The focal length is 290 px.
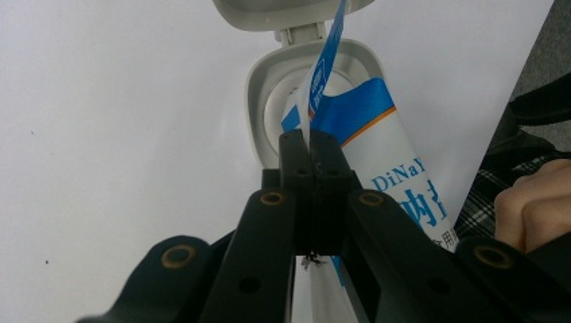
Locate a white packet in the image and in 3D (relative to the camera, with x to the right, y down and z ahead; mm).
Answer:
[392, 158], at (47, -2, 128)

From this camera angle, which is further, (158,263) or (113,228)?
(113,228)

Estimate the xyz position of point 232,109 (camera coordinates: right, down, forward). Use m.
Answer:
(-0.046, -0.045, 0.250)

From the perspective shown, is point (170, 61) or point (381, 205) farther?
point (170, 61)

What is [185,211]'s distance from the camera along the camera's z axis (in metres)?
0.25

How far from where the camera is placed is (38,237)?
0.25 m

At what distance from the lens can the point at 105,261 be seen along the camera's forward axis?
255mm

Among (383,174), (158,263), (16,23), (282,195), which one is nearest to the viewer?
(158,263)

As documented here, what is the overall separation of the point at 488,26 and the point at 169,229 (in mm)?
329

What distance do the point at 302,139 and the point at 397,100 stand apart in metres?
0.17

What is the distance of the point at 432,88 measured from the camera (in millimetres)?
253

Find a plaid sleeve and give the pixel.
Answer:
[480,202]

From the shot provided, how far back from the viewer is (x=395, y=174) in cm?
12.7

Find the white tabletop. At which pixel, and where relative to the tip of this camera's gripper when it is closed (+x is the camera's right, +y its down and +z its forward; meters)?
[123, 113], offset (-0.149, -0.043, 0.137)

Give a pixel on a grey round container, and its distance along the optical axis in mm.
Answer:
(265, 101), 164 mm

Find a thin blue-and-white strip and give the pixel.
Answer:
(321, 74)

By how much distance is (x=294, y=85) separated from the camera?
16.9cm

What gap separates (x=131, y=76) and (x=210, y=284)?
241mm

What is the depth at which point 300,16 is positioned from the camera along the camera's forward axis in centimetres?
13.9

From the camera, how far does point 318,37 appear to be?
14.7 cm

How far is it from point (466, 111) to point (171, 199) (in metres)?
0.27

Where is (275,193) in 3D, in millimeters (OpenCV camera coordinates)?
(-3, 9, 82)
